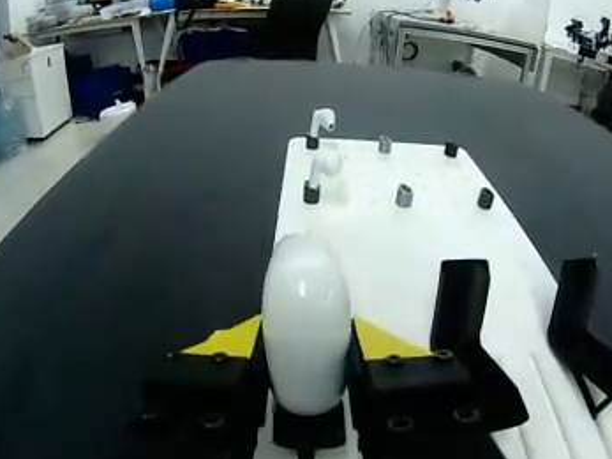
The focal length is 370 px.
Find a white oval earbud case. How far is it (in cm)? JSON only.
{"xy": [306, 308], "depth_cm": 9.2}
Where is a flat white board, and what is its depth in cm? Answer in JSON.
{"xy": [429, 239], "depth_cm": 20.7}
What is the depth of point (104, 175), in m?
0.27
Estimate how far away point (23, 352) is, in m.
0.12
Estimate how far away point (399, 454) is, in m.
0.06
